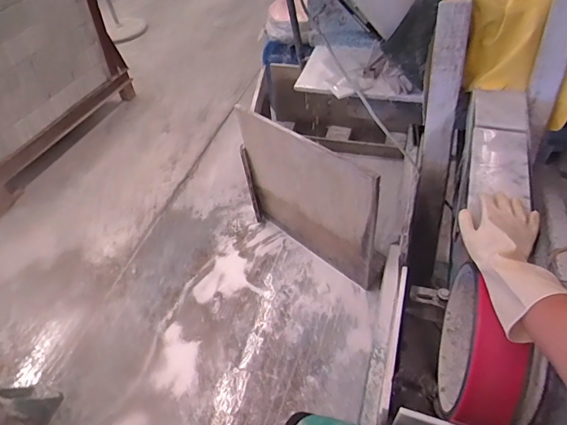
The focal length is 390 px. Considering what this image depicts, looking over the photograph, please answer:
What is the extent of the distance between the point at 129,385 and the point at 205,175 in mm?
953

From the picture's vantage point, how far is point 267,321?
140.3cm

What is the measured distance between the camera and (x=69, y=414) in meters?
1.246

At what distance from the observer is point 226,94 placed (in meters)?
2.246

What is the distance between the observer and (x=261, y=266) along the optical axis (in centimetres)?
155.7

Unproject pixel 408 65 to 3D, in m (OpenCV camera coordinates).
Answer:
(0.294, -0.346, 0.932)

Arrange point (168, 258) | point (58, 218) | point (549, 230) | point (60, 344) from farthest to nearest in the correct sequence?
point (58, 218)
point (168, 258)
point (60, 344)
point (549, 230)

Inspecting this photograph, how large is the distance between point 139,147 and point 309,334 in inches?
52.79

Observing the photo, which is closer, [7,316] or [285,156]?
[285,156]

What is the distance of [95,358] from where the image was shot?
1.340 meters

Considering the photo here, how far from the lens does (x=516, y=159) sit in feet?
2.442

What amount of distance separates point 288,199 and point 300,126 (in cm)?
64.1

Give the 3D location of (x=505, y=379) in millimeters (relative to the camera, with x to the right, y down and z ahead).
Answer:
(299, 225, 534)

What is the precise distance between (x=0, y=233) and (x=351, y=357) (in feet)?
5.170

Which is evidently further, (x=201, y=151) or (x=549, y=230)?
(x=201, y=151)

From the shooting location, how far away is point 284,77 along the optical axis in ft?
5.742

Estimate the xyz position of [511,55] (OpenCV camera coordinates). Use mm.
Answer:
(500, -344, 870)

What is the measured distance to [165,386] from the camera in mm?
1287

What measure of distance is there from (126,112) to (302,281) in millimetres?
1512

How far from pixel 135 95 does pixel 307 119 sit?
1.194 meters

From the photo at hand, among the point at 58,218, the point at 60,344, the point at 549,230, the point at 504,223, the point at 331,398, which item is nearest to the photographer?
the point at 504,223

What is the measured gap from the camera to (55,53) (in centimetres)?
181.5

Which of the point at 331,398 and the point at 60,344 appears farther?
the point at 60,344
